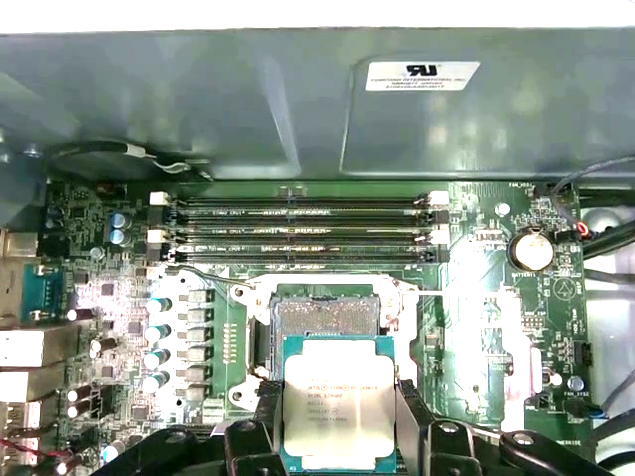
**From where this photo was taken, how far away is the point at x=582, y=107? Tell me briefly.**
About 132 mm from the camera.

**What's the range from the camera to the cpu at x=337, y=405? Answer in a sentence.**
It's about 151 mm away.

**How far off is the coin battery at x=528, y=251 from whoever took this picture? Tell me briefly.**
Around 211 mm.

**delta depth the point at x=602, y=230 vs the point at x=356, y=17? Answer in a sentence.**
That's about 158 mm.

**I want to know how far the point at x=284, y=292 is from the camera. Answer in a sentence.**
That's 216 mm.

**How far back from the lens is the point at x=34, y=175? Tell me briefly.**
180 mm from the camera.

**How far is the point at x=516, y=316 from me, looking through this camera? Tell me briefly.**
Somewhere near 165 mm.

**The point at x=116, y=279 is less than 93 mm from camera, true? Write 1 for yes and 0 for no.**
0

